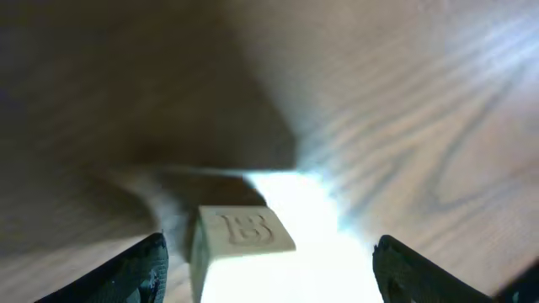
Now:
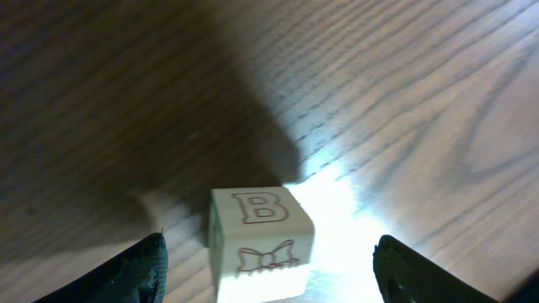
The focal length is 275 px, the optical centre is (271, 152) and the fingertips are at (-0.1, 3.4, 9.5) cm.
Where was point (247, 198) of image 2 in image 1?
[234, 218]
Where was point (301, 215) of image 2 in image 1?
[285, 237]
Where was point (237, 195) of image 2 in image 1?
[225, 215]
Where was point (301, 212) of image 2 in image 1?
[285, 234]
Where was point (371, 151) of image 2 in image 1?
[352, 178]
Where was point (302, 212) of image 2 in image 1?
[286, 234]
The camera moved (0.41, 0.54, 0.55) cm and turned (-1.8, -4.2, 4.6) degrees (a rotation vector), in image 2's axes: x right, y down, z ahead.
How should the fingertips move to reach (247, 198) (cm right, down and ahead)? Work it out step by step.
Same point in image 1: (234, 218)
Lens distortion: small
Without the rotation = (234, 218) rotated by (1.8, 4.2, -4.6) degrees = (260, 210)
Shift in x = 260 − 247 = 13 px
Pixels from centre = 260 − 271 = -11 px
Depth = (focal length × move right − pixels from centre × move ahead) / shift = (275 × 0.41 − (-11) × 0.55) / 13 = (112.75 − (-6.05)) / 13 = 118.8 / 13 = 9.1 cm
Right of the camera = (x − centre x) × depth / focal length = (247 − 271) × 9.1 / 275 = -0.8 cm
Down from the camera = (y − centre y) × depth / focal length = (198 − 152) × 9.1 / 275 = 1.5 cm
From the fingertips = (right, down, depth) − fingertips = (-0.8, 1.5, 9.1) − (-0.1, 3.4, 9.5) = (-0.7, -1.9, -0.4) cm
Would the fingertips close on that exact spot? maybe
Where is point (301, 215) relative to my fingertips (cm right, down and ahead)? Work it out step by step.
Same point in image 1: (285, 237)
Lens distortion: small
Without the rotation = (285, 237) rotated by (1.8, 4.2, -4.6) degrees = (312, 226)
Shift in x = 312 − 301 = 11 px
Pixels from centre = 312 − 271 = 41 px
Depth = (focal length × move right − pixels from centre × move ahead) / shift = (275 × 0.41 − 41 × 0.55) / 11 = (112.75 − 22.55) / 11 = 90.2 / 11 = 8.2 cm
Right of the camera = (x − centre x) × depth / focal length = (301 − 271) × 8.2 / 275 = 0.9 cm
Down from the camera = (y − centre y) × depth / focal length = (215 − 152) × 8.2 / 275 = 1.9 cm
From the fingertips = (right, down, depth) − fingertips = (0.9, 1.9, 8.2) − (-0.1, 3.4, 9.5) = (1.0, -1.5, -1.3) cm
Would the fingertips close on that exact spot? no
